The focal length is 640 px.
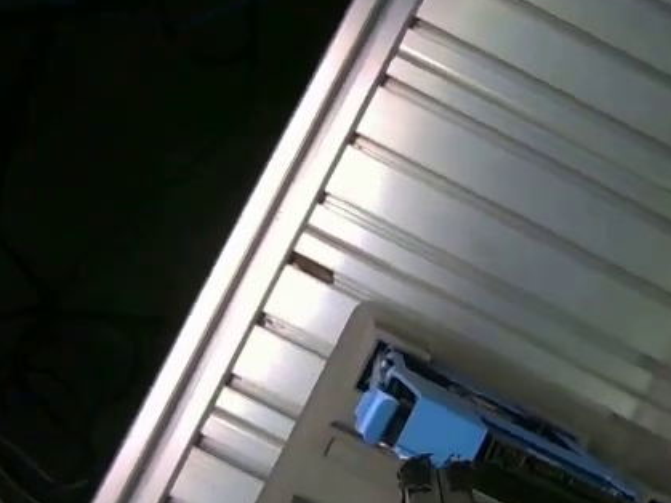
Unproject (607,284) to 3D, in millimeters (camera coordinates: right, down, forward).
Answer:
(162, 20, 363)

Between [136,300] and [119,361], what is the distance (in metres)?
0.12

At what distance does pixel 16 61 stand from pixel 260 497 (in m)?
1.14

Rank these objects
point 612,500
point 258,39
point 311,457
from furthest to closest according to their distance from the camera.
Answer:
1. point 258,39
2. point 311,457
3. point 612,500

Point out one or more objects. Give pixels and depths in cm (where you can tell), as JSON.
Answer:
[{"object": "grey plastic holder", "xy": [319, 476], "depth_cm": 36.2}, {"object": "disk", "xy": [524, 436]}]

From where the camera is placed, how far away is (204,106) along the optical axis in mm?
1215

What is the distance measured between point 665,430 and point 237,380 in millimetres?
255

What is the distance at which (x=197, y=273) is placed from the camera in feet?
3.98

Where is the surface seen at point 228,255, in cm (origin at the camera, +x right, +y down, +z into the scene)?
(-6.2, 0.2, 38.0)

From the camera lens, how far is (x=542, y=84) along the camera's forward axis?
1.216 ft

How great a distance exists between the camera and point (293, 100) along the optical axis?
1.20m

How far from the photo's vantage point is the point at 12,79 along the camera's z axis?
1.24 m

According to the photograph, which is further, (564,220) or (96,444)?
(96,444)

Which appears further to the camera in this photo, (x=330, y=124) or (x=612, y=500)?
(x=330, y=124)

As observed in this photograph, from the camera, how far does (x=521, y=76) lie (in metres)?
0.37

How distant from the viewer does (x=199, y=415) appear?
0.38 metres

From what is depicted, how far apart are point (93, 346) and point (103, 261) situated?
0.527ft

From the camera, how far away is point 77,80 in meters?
1.23
